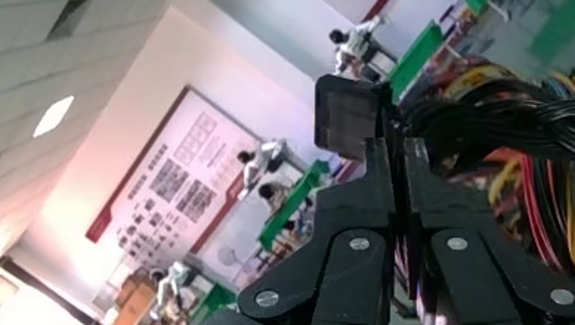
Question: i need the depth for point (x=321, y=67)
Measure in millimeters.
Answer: Roughly 8443 millimeters.

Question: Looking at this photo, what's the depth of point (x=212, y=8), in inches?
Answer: 336.6 inches from the camera.

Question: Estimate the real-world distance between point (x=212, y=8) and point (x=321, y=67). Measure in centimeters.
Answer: approx 162.6 centimeters

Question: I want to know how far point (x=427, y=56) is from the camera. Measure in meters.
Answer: That's 7.213 meters.

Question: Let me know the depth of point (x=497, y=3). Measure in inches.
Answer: The depth is 276.4 inches.

